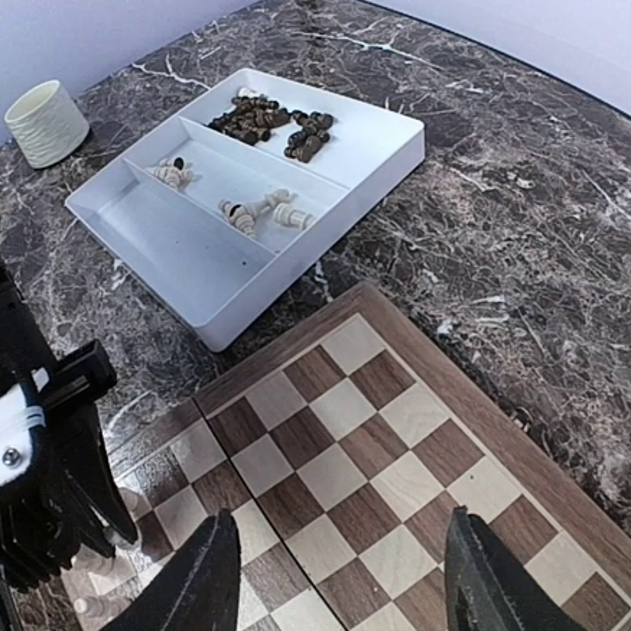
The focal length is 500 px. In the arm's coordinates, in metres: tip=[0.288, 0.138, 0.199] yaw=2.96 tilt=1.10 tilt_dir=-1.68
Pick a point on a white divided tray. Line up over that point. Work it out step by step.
White divided tray: pixel (217, 276)
Spot straight below the gripper: (388, 581)
Error right in the picture: about -0.130 m
Error up in the picture: about 0.233 m
Picture right, in the arm's axes = (cos(yaw), sin(yaw)) = (cos(2.96), sin(2.96)) = (-0.984, 0.181)
Picture up, in the arm's axes = (-sin(yaw), cos(yaw)) = (-0.181, -0.984)
Move = error right * picture right + error up * picture up = -0.130 * (-0.984, 0.181) + 0.233 * (-0.181, -0.984) = (0.086, -0.253) m
New position = tip + move = (0.288, 0.138) + (0.086, -0.253) = (0.374, -0.115) m
Distance to move = sqrt(0.086^2 + (-0.253)^2) = 0.267 m
Lined up before the move (within 0.02 m)? 0.267 >= 0.02, so no
